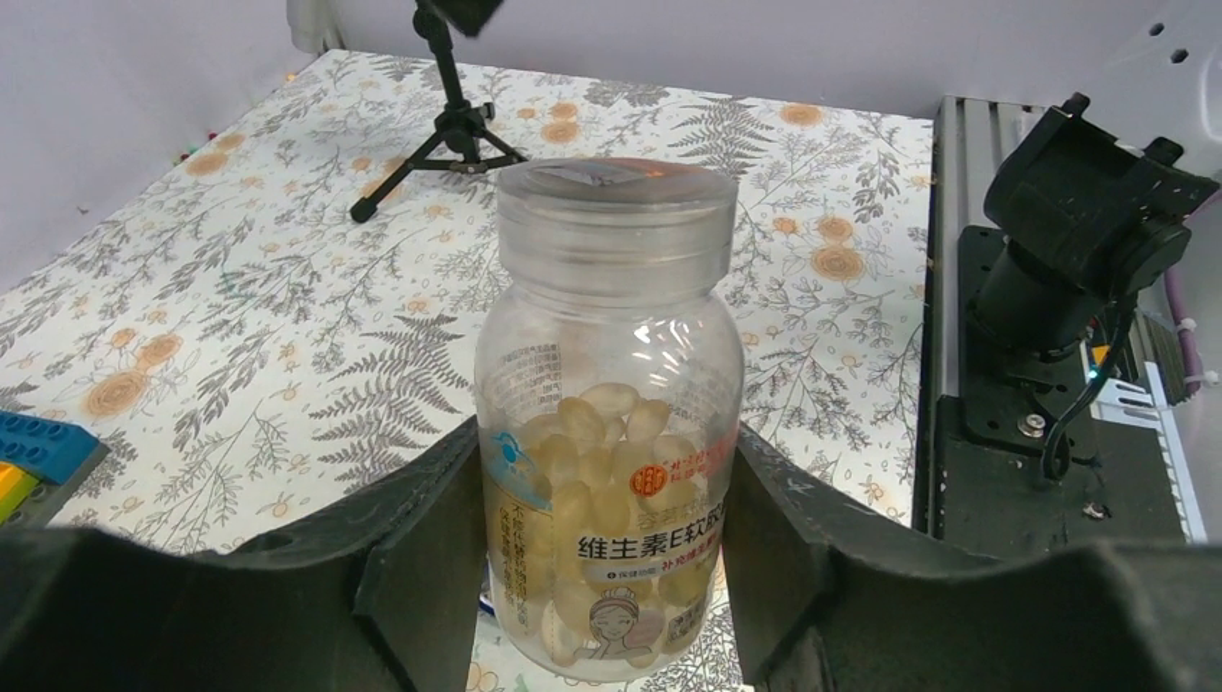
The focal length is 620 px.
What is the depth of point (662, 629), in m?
0.117
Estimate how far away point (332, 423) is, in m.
0.405
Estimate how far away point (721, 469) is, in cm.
11.1
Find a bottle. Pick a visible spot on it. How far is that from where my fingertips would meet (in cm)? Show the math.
Where the fingertips would meet: pixel (604, 430), depth ≈ 14.9 cm
Bottle: pixel (608, 352), depth ≈ 9.5 cm
Ahead = object depth − fingertip depth = 9.5 − 14.9 = -5.4 cm
Right of the fingertips ≈ 0.1 cm
Down from the fingertips ≈ -1.9 cm
Straight-line distance = √(ahead² + right² + down²) = √((-5.4)² + 0.1² + (-1.9)²) = 5.7 cm
